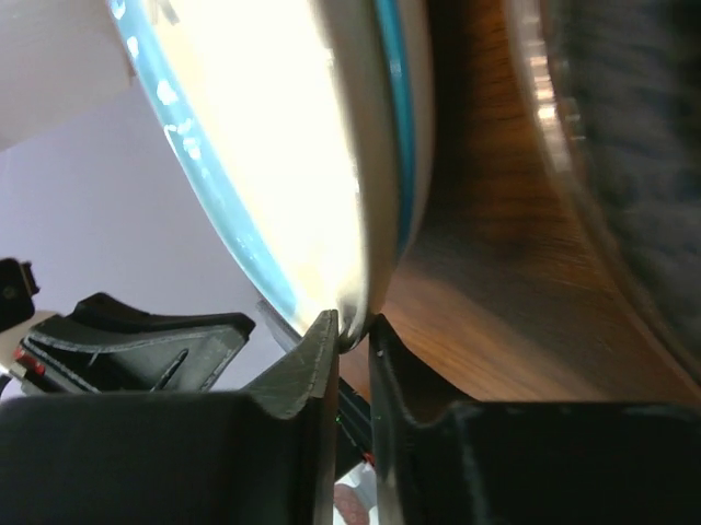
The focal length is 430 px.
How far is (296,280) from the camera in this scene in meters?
0.20

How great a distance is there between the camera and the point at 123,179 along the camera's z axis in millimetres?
548

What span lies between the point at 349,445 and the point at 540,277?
38.0 cm

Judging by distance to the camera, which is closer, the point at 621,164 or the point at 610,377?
the point at 621,164

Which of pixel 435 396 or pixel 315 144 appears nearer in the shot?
pixel 435 396

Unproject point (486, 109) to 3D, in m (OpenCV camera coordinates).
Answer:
(0.028, -0.036, 0.096)

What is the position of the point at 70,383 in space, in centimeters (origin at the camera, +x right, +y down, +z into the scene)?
(-16.3, 6.5, 24.1)

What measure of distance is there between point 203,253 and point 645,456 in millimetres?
634

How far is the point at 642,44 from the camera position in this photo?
62mm

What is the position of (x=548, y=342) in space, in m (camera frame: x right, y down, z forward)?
(0.053, 0.021, 0.121)

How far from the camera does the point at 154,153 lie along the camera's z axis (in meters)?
0.55

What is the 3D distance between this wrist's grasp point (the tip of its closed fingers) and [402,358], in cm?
5.1

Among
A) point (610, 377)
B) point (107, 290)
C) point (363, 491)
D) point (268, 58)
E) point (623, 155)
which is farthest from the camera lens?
point (363, 491)

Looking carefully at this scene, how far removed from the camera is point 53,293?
0.54 meters

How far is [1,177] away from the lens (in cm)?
49.0

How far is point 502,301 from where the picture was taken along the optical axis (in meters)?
0.13

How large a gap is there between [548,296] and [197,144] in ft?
0.61

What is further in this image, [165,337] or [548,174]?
[165,337]

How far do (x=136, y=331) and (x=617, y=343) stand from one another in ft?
0.84

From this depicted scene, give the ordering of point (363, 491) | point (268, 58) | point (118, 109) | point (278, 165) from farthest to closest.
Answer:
point (363, 491)
point (118, 109)
point (278, 165)
point (268, 58)

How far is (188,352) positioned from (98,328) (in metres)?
0.07

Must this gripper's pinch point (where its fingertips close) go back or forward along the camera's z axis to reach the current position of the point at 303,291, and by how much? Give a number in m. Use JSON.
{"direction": "forward", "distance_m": 0.043}

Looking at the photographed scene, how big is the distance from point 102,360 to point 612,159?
27.1 cm

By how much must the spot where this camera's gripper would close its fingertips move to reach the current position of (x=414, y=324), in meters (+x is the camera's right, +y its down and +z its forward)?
(0.027, 0.007, 0.048)

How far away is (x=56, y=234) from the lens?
20.83 inches

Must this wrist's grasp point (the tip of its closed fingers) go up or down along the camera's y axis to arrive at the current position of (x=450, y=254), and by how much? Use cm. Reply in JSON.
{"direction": "up", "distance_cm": 2.3}

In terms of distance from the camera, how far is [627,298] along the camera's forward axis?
0.294 ft
